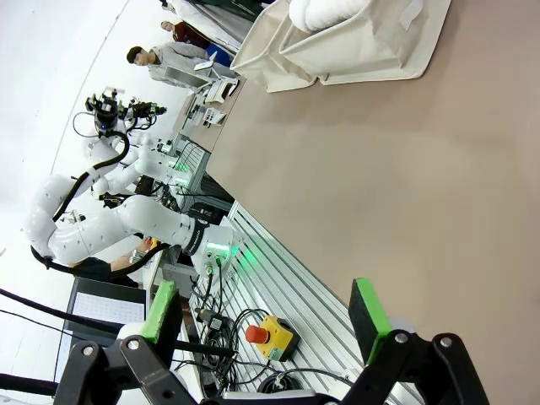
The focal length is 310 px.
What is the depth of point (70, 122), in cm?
420.6
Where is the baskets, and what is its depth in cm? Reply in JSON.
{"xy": [354, 45], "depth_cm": 38.0}
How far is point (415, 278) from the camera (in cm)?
29.5
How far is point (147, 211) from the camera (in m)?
0.877
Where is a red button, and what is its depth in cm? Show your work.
Position in the image: (254, 334)
Endpoints: (245, 333), (268, 336)
Size in the image = √((268 - 245)² + (336 - 333)²) = 23 px
Real size ≈ 4.8 cm
Depth = focal length × real size / size in the image = 310 × 4.8 / 23 = 64.7 cm
